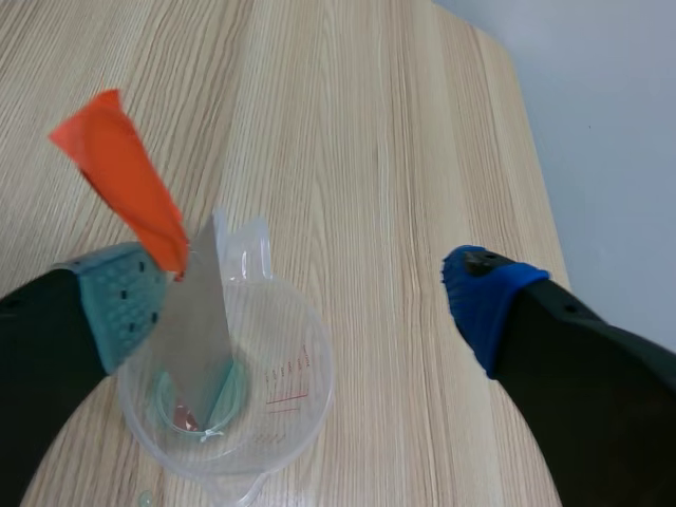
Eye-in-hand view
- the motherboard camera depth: Motherboard not found.
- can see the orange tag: Yep.
